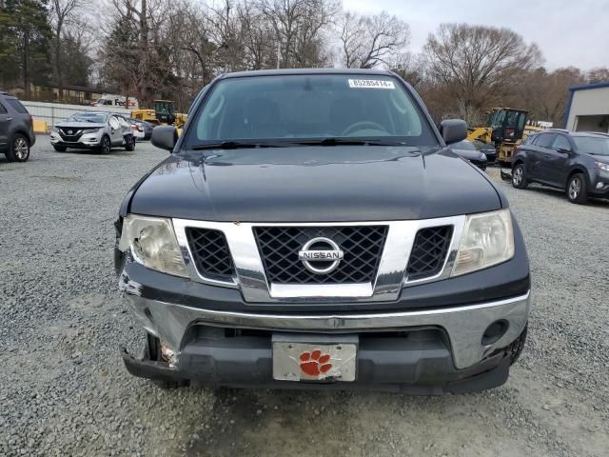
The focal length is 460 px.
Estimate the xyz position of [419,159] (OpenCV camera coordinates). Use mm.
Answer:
(589, -354, 2342)

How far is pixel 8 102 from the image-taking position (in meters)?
11.5

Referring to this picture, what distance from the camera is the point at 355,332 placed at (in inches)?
66.1

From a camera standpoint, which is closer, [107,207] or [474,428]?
[474,428]

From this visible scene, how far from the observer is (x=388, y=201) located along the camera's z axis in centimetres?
175

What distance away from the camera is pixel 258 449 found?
198cm

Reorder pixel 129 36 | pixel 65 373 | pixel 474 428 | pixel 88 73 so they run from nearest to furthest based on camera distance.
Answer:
pixel 474 428
pixel 65 373
pixel 129 36
pixel 88 73

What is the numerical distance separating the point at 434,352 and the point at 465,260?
37 cm

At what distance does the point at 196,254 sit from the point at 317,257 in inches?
18.6

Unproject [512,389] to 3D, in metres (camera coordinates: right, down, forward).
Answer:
(1.13, 0.87, 2.47)

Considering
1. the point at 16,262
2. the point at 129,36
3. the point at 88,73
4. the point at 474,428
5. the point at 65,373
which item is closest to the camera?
the point at 474,428

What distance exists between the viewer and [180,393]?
7.75 feet

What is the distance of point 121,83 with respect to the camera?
167ft

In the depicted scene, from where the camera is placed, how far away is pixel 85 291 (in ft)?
12.1

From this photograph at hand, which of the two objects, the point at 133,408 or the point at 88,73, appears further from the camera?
the point at 88,73

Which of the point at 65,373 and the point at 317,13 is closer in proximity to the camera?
the point at 65,373

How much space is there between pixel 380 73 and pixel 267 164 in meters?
1.65

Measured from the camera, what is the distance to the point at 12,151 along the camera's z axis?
11.9 meters

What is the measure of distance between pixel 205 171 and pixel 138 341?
818 mm

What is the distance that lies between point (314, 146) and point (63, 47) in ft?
229

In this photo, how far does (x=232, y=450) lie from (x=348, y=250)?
3.39 ft

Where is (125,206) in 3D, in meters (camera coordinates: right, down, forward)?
(-0.77, -0.10, 1.96)

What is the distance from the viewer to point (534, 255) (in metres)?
5.27
